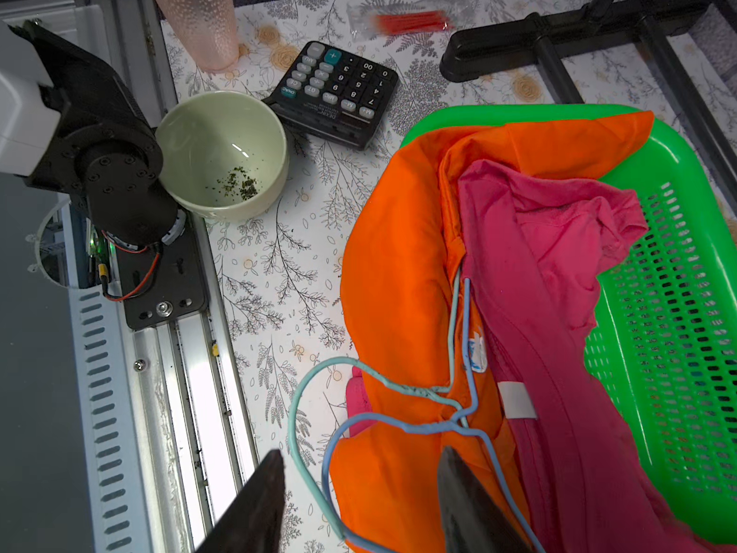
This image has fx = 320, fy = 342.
The along-axis distance from the fingertips to the pink garment at pixel (547, 232) works out to 22.7 cm.
The lateral shift required before the jaws line up with the pink garment at pixel (547, 232) is 17.6 cm right.
